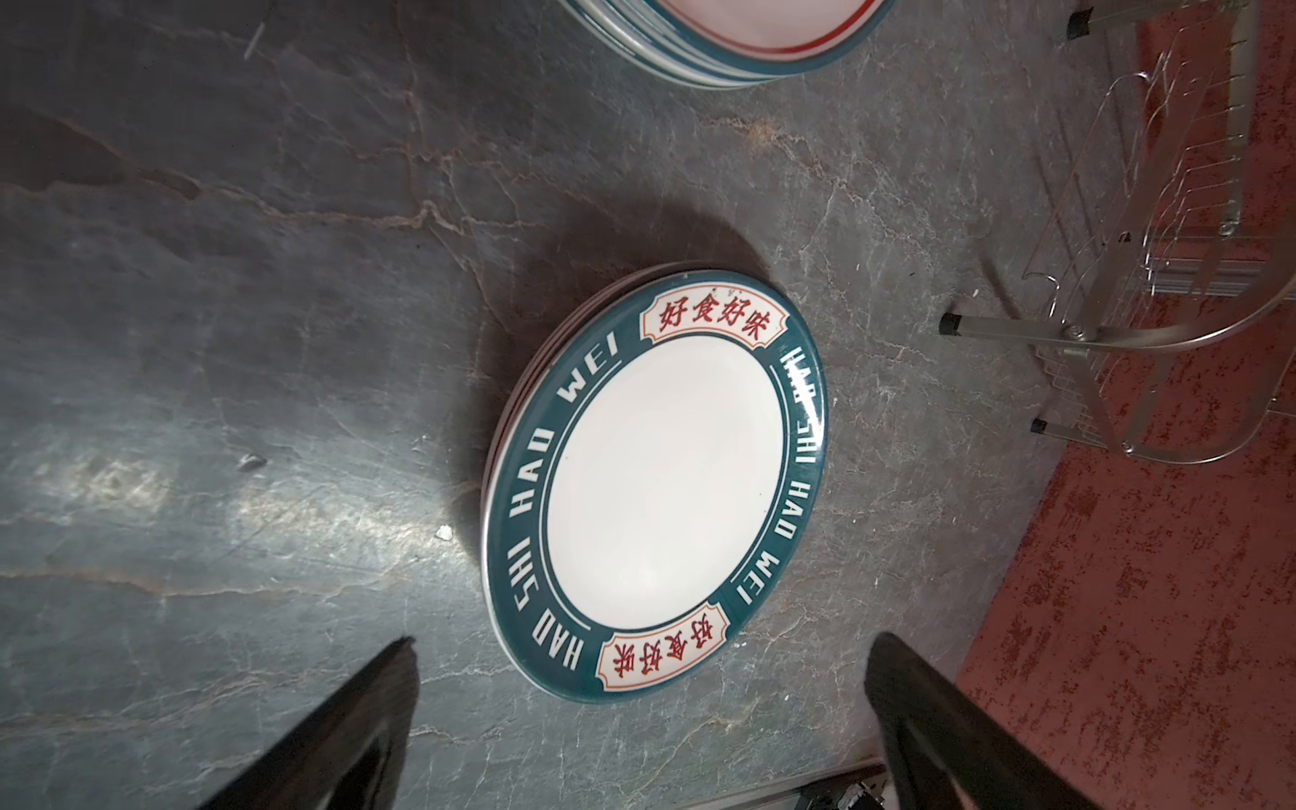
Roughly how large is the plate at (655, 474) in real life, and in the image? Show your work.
True span ≈ 17.6 cm
Opposite edges: (590, 701), (712, 268)
Span in pixels = √((712 - 590)² + (701 - 268)²) = 450 px
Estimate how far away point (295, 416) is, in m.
0.142
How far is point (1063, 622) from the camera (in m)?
0.646
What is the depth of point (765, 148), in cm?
21.6
